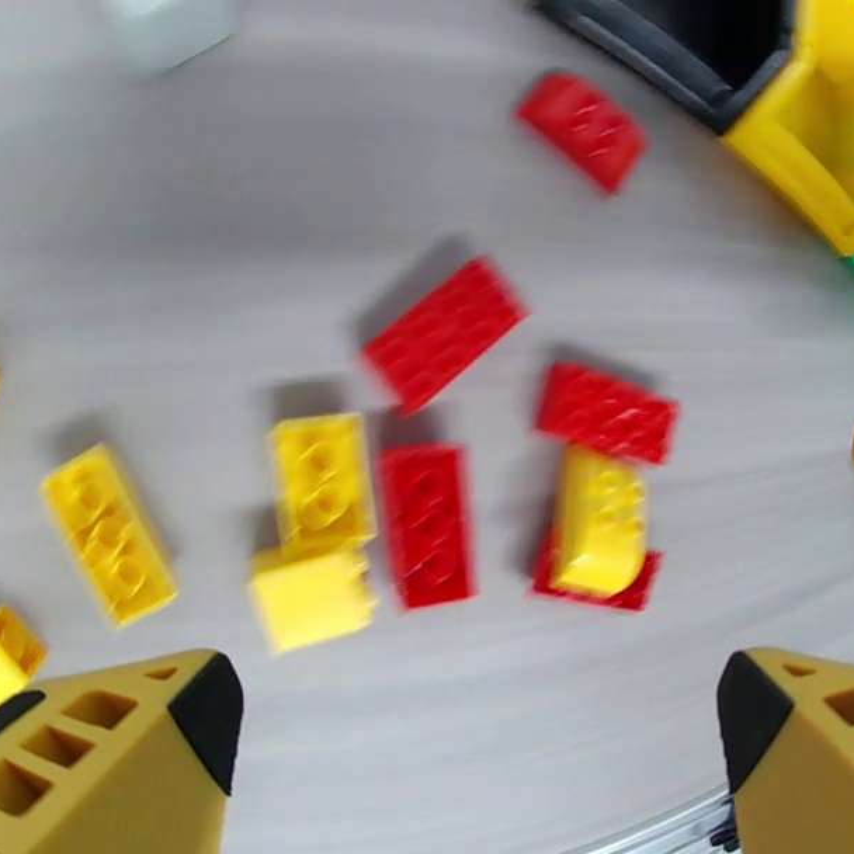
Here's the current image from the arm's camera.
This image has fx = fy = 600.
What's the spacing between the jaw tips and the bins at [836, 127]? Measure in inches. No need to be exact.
~18 inches

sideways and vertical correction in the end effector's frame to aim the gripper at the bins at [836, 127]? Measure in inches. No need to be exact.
right 11 inches, then up 5 inches

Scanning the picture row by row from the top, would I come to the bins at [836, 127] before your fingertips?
yes

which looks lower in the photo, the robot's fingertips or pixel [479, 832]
pixel [479, 832]

